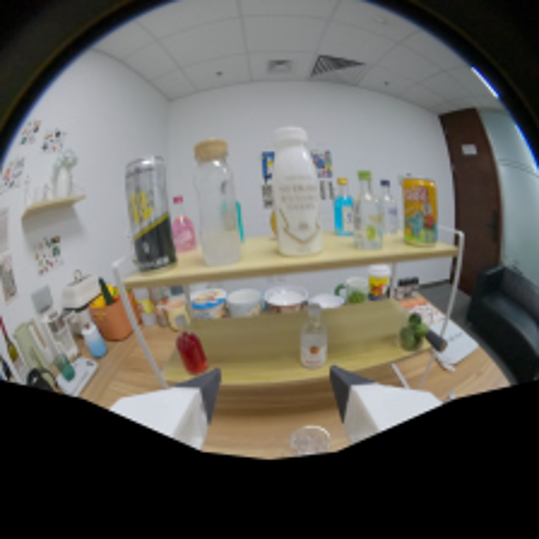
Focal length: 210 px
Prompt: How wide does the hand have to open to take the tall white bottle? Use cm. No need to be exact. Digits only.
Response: 5

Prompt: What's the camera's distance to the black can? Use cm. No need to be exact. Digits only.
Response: 21

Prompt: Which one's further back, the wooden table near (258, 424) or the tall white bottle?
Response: wooden table

